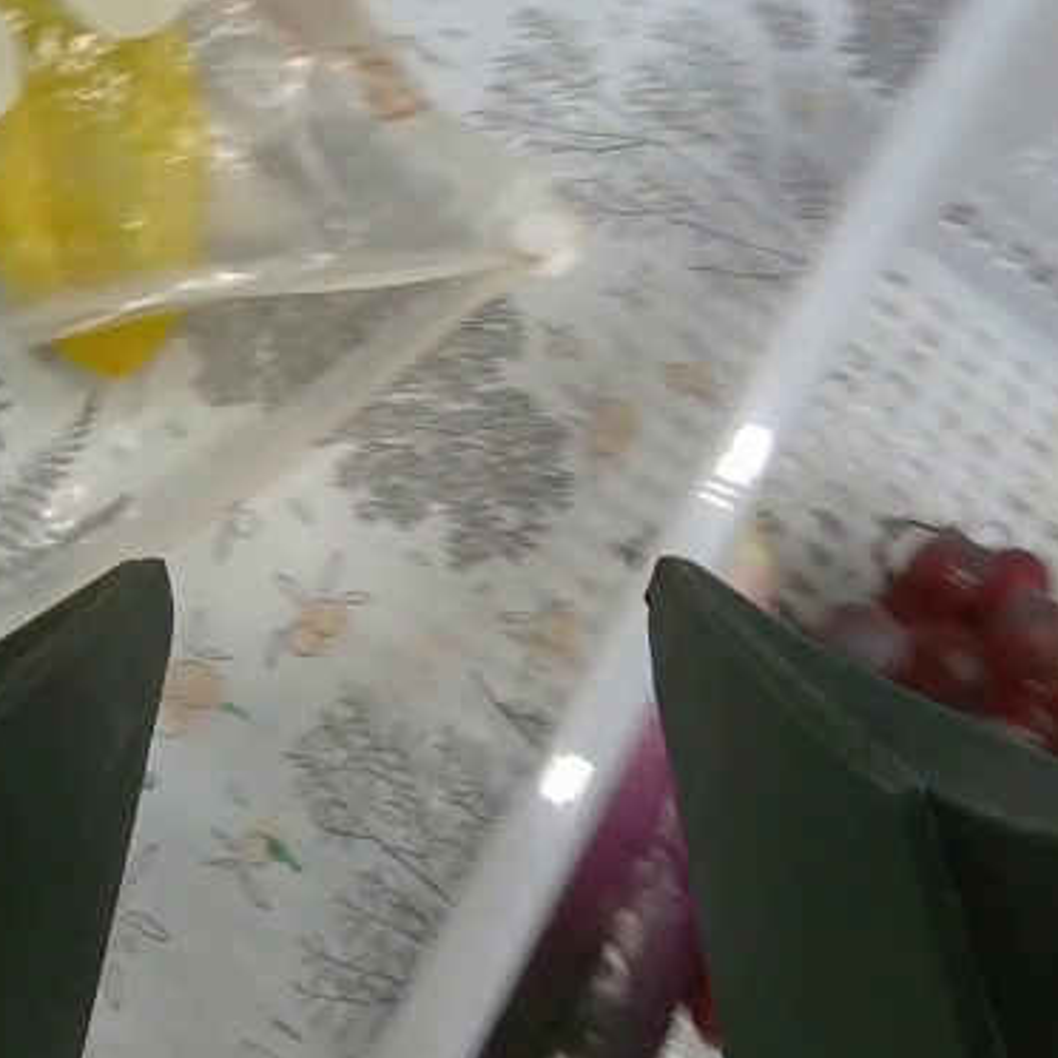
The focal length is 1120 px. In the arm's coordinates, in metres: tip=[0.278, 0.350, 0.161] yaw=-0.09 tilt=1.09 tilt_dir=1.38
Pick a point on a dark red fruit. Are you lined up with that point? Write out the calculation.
Dark red fruit: pixel (942, 584)
Where the gripper would land if lowered straight down: (307, 630)
Offset right in the image ~ 0.141 m
Offset up in the image ~ 0.010 m
Image right, in the arm's axes = (cos(yaw), sin(yaw)) = (cos(-0.09), sin(-0.09)) = (0.996, -0.090)
Image up, in the arm's axes = (-sin(yaw), cos(yaw)) = (0.090, 0.996)
Move = offset right * image right + offset up * image up = 0.141 * (0.996, -0.090) + 0.010 * (0.090, 0.996) = (0.141, -0.003) m
Goal = tip + move = (0.278, 0.350) + (0.141, -0.003) = (0.419, 0.347) m
Distance to move = sqrt(0.141**2 + (-0.003)**2) = 0.141 m
Lined up (within 0.02 m)? 0.141 >= 0.02, so no
